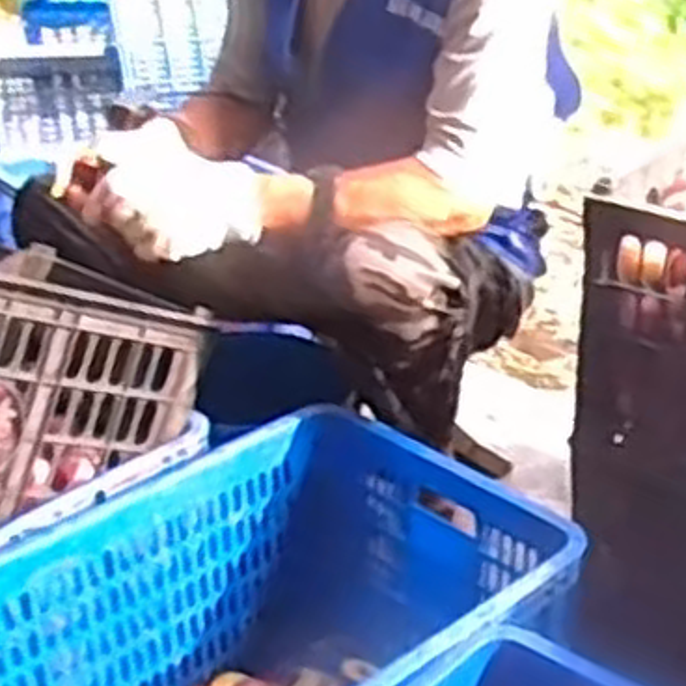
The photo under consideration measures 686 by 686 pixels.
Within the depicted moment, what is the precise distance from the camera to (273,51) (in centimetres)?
144.8

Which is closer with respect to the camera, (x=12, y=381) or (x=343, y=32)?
(x=12, y=381)

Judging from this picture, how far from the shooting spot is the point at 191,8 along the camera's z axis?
264.6cm

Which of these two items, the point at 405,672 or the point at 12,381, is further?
the point at 12,381

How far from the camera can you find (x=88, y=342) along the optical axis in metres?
1.182

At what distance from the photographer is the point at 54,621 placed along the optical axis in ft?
3.784

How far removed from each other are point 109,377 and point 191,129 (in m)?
0.329

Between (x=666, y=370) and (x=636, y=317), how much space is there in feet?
0.199

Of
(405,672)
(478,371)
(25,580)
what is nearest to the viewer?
(405,672)

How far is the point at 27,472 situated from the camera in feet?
3.870

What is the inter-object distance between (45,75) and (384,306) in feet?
5.823

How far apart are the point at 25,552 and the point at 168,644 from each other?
0.717 ft

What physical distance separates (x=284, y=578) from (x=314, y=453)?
14.6 centimetres

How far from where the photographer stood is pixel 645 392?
3.963 ft

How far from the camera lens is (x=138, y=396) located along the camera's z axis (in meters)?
1.244

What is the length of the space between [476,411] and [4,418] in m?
0.935

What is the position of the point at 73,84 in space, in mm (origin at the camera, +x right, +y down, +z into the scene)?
(-586, -568, 2745)

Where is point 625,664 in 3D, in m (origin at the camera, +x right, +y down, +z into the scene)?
(0.303, 0.346, 1.273)

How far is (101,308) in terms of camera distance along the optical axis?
1.192 m

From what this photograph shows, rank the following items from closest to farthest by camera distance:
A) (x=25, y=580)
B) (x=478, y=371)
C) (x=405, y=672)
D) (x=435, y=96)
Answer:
(x=405, y=672), (x=25, y=580), (x=435, y=96), (x=478, y=371)

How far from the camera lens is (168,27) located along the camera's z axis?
2.615 metres

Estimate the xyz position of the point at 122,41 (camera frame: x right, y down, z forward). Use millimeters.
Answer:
(-446, -616, 2541)
